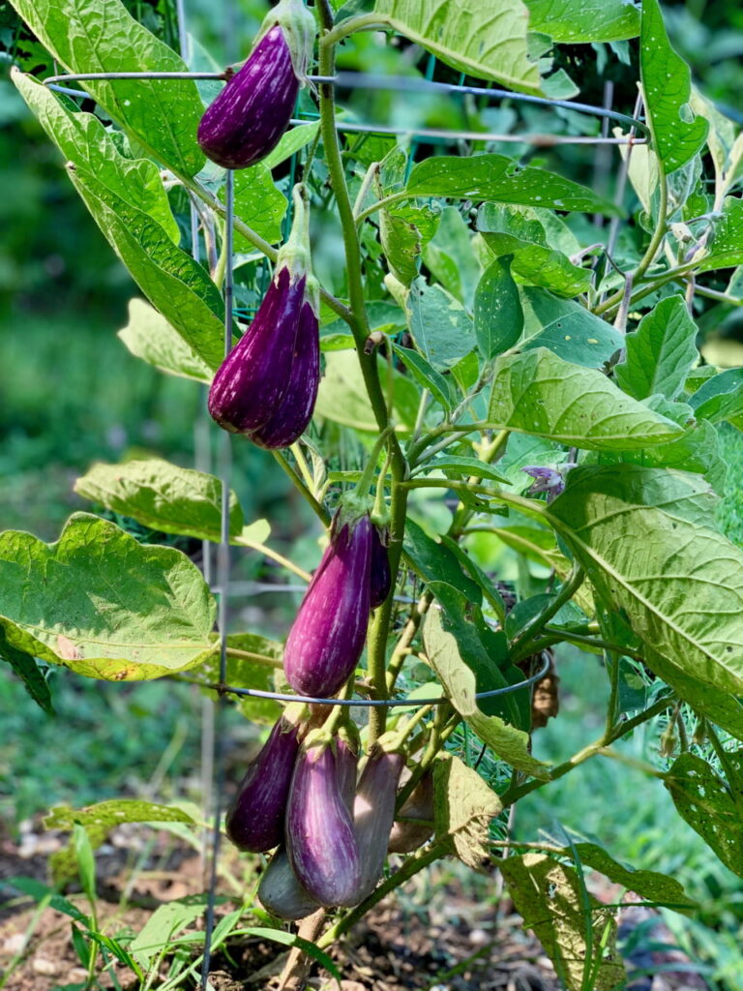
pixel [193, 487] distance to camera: 42.4 inches.
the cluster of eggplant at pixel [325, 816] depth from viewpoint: 35.2 inches.
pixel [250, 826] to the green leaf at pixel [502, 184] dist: 16.1 inches.
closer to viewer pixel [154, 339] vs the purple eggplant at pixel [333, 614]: The purple eggplant at pixel [333, 614].
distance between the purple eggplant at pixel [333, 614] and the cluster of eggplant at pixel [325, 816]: 5.1 inches.
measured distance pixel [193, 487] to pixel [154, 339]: 5.0 inches.
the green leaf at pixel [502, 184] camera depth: 33.7 inches.
